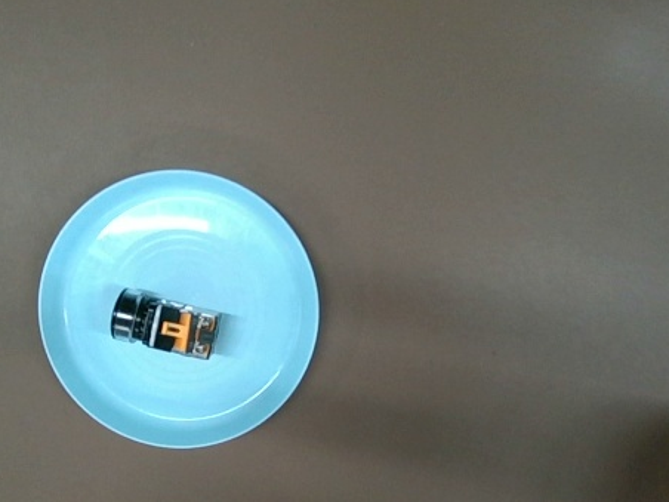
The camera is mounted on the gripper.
Tell me if the light blue plate is wider than 9 cm.
Yep

